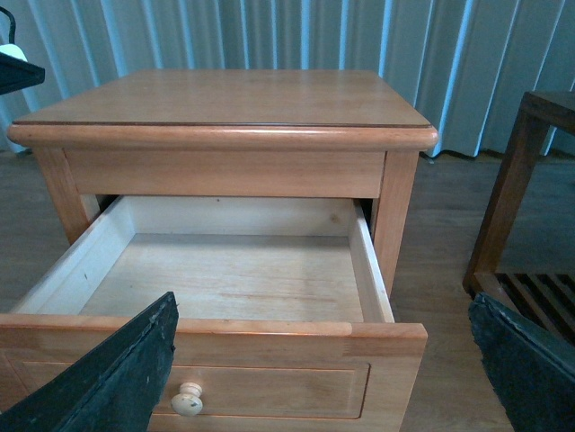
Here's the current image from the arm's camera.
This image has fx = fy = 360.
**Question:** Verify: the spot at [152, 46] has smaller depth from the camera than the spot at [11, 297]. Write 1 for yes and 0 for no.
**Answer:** 0

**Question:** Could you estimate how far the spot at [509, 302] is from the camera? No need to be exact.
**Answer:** 75 cm

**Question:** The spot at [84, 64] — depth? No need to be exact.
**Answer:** 129 cm

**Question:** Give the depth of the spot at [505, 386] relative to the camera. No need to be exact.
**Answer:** 9 cm

